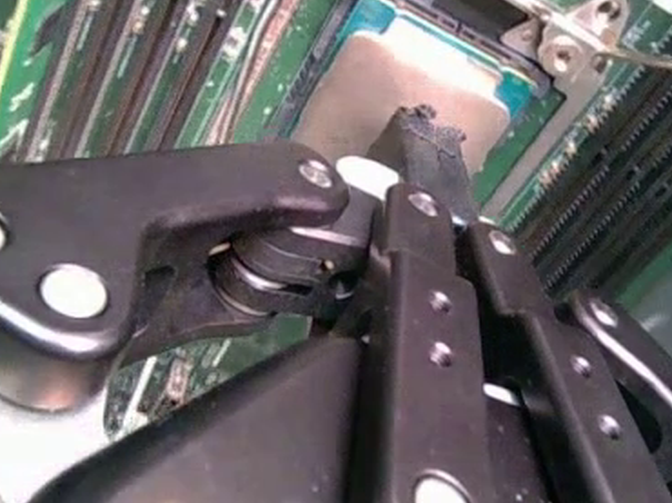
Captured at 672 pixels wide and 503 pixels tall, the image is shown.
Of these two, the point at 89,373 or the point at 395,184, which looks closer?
the point at 89,373

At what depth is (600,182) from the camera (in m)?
0.18

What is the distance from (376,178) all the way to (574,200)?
0.07 m

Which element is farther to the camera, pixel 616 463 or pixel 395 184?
pixel 395 184

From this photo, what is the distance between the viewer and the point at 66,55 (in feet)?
0.52

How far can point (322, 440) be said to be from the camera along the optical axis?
7.2 centimetres

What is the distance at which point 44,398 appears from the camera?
68 millimetres

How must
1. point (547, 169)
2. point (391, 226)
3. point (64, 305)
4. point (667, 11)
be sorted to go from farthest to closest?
point (547, 169), point (667, 11), point (391, 226), point (64, 305)

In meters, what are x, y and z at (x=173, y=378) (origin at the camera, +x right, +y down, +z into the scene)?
(-0.048, 0.037, 0.219)

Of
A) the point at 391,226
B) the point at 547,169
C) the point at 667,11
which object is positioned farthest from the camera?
the point at 547,169

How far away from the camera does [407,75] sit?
0.16 metres

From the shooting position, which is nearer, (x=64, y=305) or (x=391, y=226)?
(x=64, y=305)

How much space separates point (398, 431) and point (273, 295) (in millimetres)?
46

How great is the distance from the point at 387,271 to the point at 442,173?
51 millimetres

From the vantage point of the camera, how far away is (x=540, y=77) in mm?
160

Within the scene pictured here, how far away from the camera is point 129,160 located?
3.58 inches

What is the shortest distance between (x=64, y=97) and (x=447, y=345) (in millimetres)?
121

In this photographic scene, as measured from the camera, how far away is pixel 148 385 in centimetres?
22.6

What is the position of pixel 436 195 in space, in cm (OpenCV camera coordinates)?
(1.9, -1.1, 13.3)

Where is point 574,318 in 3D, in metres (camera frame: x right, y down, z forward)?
(0.039, 0.011, 0.116)

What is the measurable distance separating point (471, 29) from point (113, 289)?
0.364 ft

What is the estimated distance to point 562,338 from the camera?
10.0 centimetres

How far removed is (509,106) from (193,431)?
12.1 cm
